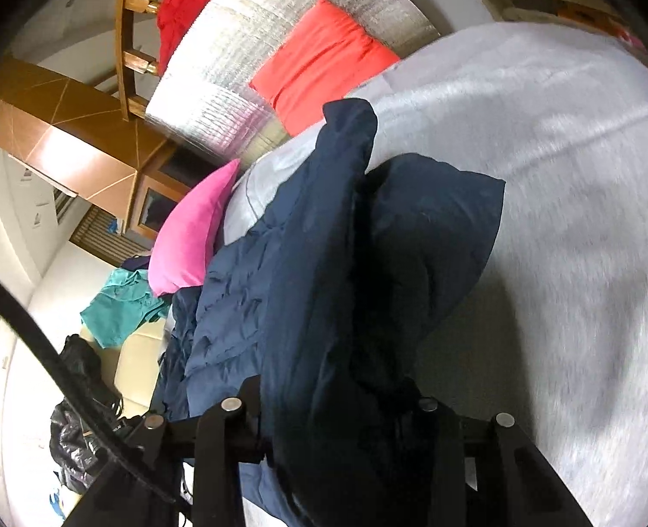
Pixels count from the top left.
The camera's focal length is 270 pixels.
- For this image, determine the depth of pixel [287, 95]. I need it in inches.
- about 27.0 in
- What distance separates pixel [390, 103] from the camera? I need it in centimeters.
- about 33.8 cm
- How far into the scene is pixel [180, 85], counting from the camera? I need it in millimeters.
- about 723 mm
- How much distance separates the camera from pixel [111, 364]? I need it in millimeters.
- about 722 mm
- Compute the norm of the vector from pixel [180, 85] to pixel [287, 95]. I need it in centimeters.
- about 45.6 cm
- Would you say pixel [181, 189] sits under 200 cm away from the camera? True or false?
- true
